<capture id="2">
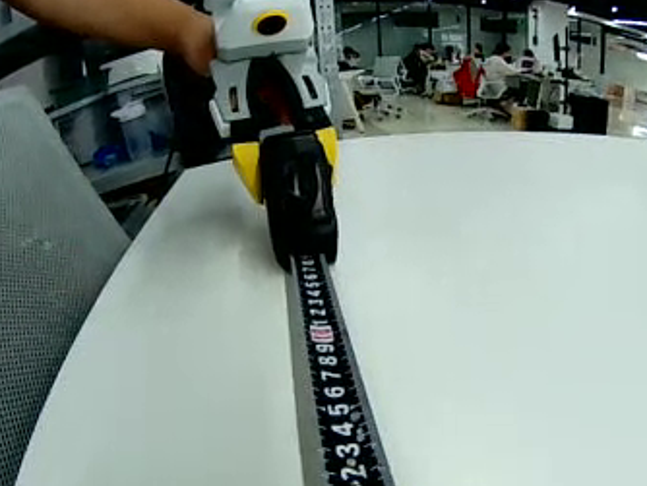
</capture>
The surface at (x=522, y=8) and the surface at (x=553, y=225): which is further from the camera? The surface at (x=522, y=8).
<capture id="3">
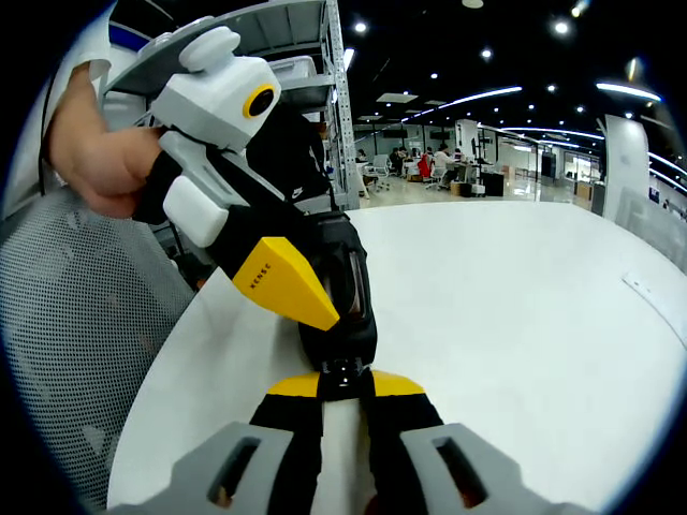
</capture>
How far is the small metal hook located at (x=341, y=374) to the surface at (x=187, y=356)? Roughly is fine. 13 centimetres.
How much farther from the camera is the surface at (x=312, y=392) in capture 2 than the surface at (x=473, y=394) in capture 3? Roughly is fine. 6 centimetres.
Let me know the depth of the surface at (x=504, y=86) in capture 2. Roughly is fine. 429 centimetres.
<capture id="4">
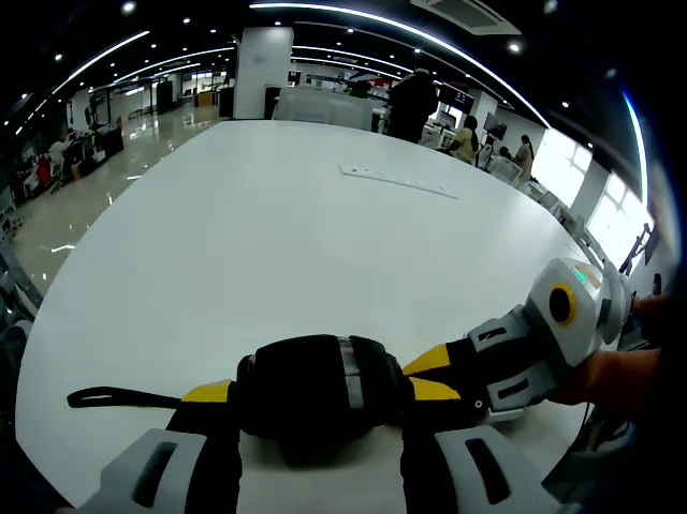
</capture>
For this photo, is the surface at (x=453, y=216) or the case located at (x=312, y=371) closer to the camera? The case located at (x=312, y=371).
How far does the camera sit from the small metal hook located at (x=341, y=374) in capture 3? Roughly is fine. 11 centimetres.
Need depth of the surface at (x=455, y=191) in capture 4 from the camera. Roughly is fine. 52 centimetres.
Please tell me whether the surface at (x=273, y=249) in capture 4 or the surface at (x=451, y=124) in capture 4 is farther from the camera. The surface at (x=451, y=124) in capture 4.
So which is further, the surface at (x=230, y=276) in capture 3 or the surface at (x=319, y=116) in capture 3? The surface at (x=319, y=116) in capture 3.
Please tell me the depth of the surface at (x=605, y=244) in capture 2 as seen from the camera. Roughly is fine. 27 centimetres.
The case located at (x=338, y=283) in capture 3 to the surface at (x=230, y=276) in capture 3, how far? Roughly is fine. 5 centimetres.
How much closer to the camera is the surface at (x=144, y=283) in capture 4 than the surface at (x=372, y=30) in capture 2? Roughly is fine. 534 centimetres.
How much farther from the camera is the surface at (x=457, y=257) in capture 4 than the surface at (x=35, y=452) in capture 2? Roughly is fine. 15 centimetres.
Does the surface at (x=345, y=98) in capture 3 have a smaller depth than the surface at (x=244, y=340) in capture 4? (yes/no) No.
